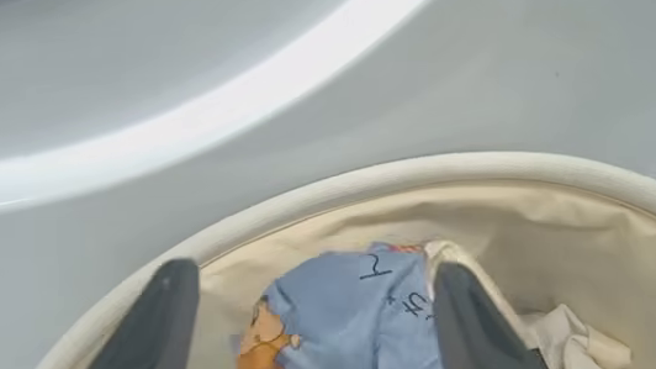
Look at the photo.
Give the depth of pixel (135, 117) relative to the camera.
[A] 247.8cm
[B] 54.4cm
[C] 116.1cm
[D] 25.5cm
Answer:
[D]
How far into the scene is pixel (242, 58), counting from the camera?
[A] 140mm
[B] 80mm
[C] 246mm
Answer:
[C]
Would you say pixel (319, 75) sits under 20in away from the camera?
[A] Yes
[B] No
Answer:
[A]
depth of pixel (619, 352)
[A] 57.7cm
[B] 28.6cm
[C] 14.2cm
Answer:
[B]
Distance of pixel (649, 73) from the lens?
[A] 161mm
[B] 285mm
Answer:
[B]
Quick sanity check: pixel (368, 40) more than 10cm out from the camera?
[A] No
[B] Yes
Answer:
[B]
